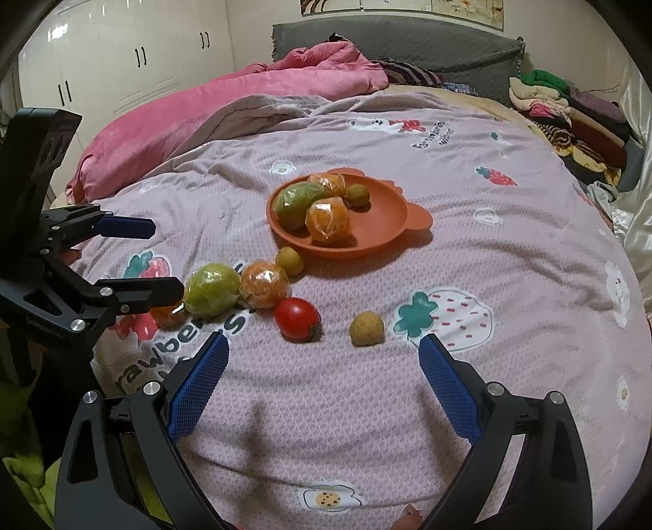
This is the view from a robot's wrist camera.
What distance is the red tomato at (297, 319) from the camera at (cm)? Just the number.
17
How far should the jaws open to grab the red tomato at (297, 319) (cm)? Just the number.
3
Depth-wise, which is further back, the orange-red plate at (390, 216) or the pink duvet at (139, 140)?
pink duvet
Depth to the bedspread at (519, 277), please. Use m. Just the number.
0.18
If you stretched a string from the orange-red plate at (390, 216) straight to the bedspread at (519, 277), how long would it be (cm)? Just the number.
14
